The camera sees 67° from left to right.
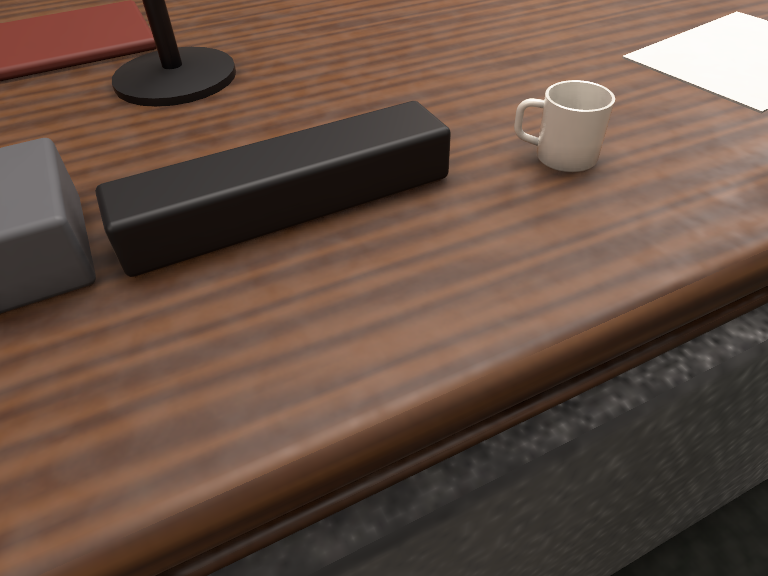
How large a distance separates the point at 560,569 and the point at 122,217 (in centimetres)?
81.6

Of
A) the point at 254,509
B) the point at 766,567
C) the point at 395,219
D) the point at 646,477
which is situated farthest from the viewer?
the point at 766,567

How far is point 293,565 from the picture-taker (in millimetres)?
524

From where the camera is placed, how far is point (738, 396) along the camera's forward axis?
29.90 inches

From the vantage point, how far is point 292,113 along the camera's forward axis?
96.8 centimetres

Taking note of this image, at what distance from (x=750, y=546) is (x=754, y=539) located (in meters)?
0.020

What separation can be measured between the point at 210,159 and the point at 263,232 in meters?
0.111

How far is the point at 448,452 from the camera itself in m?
0.593

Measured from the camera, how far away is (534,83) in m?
1.019

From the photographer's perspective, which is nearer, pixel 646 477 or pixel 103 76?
pixel 646 477

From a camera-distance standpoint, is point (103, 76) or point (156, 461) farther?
point (103, 76)

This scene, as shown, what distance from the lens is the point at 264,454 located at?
20.31 inches

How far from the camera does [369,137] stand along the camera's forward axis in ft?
2.452

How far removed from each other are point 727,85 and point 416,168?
0.604 m

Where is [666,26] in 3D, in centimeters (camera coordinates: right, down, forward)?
(57.4, -53.1, 118.4)

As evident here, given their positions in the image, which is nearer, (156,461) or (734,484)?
(156,461)

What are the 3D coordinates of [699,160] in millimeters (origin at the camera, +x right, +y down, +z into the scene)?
(449, -181, 830)

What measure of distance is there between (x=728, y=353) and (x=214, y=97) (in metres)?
0.877

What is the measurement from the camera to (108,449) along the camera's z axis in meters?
0.524

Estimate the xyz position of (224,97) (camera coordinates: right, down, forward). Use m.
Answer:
(-0.278, -0.332, 1.017)

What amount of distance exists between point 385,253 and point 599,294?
24.9 cm

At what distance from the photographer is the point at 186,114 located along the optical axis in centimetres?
97.6

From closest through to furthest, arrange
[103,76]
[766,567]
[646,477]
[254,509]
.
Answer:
[254,509]
[646,477]
[103,76]
[766,567]
